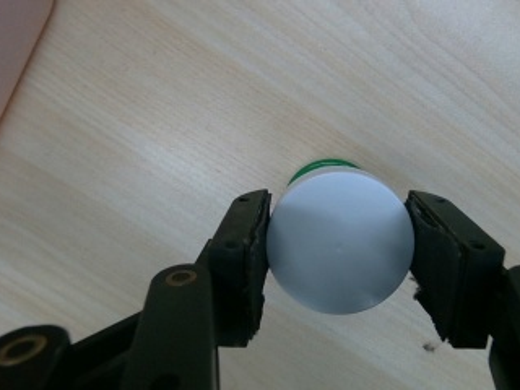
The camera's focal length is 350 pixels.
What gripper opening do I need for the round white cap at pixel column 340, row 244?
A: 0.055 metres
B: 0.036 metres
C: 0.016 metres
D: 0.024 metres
B
